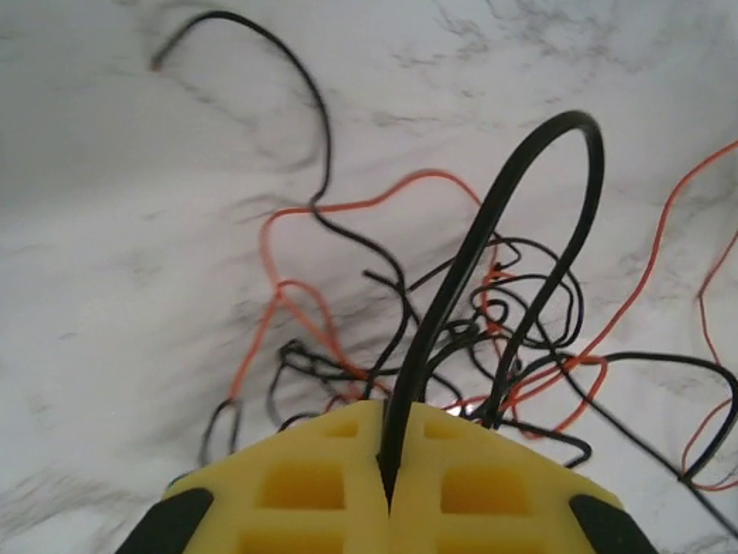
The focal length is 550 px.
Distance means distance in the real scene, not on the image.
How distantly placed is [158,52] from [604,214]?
8.53 inches

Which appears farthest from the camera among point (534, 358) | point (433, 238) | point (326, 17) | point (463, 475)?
point (534, 358)

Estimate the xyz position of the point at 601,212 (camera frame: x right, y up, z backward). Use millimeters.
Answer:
(119, 33, -275)

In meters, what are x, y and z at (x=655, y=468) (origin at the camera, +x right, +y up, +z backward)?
(0.157, -0.105, -0.296)

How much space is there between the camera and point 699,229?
0.304m

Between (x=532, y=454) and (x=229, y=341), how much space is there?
6.00 inches

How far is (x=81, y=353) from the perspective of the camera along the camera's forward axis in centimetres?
18.8

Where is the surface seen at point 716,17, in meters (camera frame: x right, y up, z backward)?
(0.200, 0.150, -0.305)

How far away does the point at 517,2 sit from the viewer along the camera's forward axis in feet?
0.824

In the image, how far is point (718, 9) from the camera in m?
0.306

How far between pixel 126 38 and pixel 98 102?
0.080ft

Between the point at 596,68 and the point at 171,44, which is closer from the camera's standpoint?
the point at 171,44

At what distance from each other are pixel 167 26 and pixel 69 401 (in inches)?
5.28

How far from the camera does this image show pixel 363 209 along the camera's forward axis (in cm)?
22.5

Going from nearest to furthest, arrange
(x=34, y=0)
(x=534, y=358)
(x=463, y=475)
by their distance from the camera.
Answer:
(x=463, y=475)
(x=34, y=0)
(x=534, y=358)

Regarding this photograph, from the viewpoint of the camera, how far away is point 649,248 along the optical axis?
0.289 meters

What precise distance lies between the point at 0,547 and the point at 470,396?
7.12 inches

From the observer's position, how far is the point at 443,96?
23.8 centimetres

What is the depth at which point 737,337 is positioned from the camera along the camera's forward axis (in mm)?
320

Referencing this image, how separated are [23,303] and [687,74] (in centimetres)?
33.6

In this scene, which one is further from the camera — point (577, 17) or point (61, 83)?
point (577, 17)

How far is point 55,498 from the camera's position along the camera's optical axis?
187mm

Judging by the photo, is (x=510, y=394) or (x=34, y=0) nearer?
(x=34, y=0)
